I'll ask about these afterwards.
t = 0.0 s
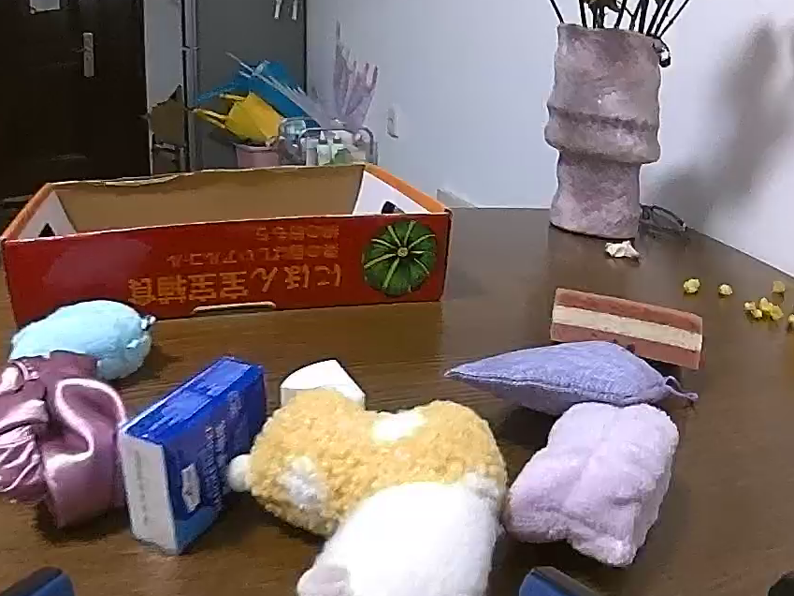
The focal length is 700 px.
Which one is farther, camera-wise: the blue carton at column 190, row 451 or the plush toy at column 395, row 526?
The blue carton

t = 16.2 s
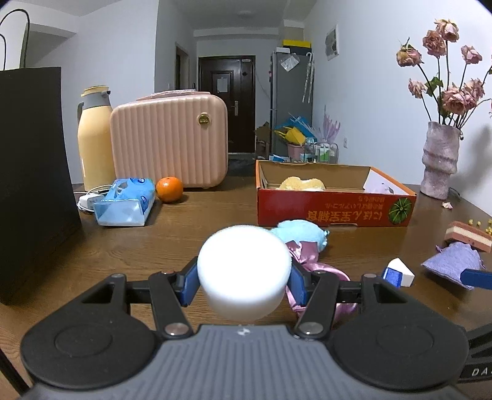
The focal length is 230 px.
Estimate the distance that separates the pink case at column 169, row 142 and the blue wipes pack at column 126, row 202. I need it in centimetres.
About 20.6 cm

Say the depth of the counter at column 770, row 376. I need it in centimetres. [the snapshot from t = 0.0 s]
About 42.7 cm

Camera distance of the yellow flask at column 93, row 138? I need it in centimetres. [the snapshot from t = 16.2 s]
About 51.8 cm

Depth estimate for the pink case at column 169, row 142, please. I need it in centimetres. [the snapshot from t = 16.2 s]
About 51.9 cm

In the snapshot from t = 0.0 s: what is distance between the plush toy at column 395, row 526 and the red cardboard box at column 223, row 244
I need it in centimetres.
About 30.9 cm

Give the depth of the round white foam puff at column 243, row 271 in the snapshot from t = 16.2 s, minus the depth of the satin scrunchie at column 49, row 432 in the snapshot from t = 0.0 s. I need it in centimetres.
-16.9 cm

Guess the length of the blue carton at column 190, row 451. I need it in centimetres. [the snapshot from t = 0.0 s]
About 8.9 cm

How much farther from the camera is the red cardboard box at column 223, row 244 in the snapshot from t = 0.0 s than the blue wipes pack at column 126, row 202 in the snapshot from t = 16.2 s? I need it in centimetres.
9.9 cm

